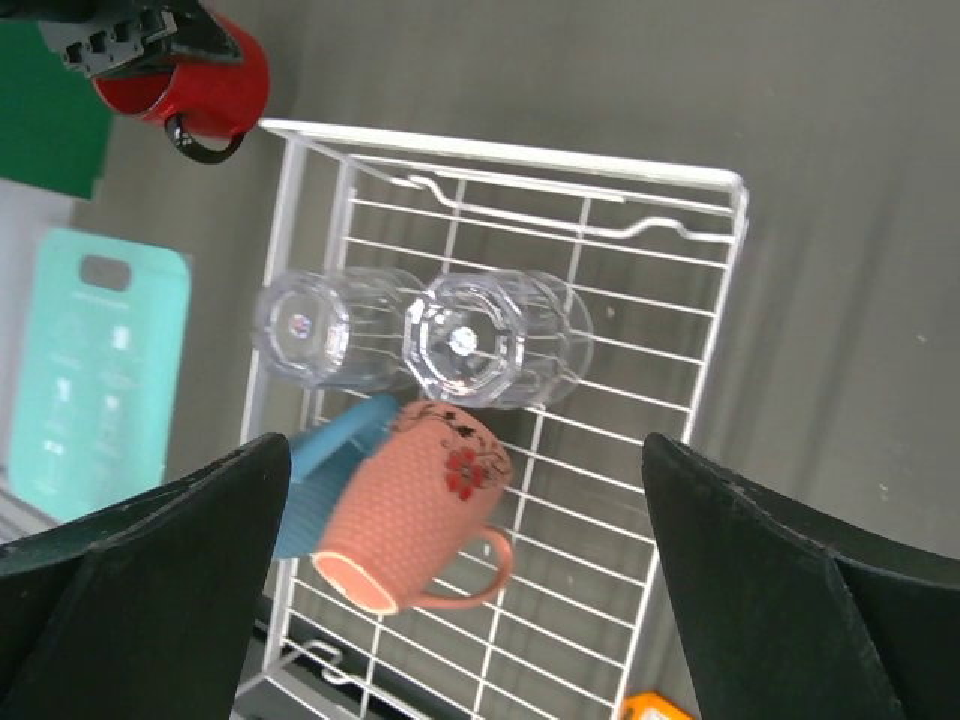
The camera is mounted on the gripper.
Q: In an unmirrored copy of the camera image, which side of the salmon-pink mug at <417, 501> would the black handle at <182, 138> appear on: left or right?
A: left
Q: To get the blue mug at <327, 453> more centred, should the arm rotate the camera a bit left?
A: yes
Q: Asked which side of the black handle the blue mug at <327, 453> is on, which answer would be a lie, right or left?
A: left
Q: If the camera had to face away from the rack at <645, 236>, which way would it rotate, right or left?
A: left
